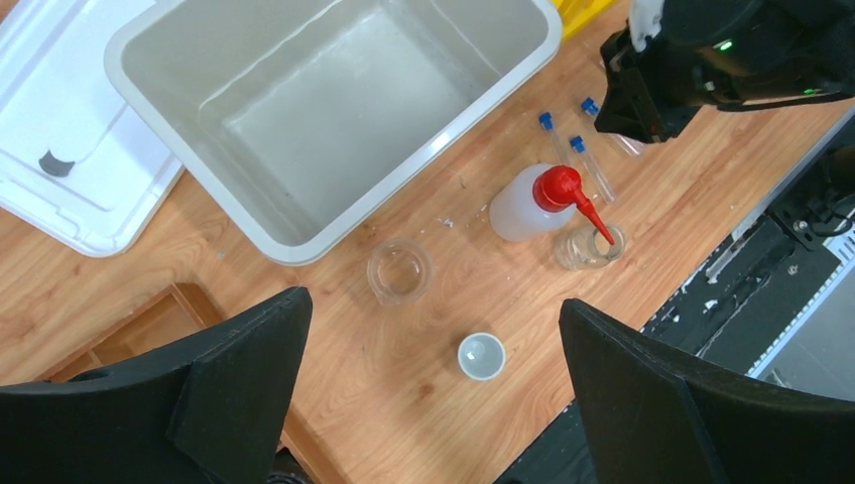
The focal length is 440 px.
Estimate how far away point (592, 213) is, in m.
0.329
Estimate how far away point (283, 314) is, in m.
0.124
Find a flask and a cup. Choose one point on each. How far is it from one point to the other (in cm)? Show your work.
Flask: pixel (585, 246), depth ~ 41.0 cm
Cup: pixel (481, 356), depth ~ 42.5 cm
Gap in the image plane ~ 14.4 cm
Depth gap = 42.5 - 41.0 = 1.5 cm
Total distance = sqrt(gap in the image plane**2 + depth gap**2) = sqrt(14.4**2 + 1.5**2) = 14.5 cm
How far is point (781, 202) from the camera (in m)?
0.494
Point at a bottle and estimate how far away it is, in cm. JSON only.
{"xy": [519, 206], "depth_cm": 37.2}
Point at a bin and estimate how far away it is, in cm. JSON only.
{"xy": [302, 252], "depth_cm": 30.0}
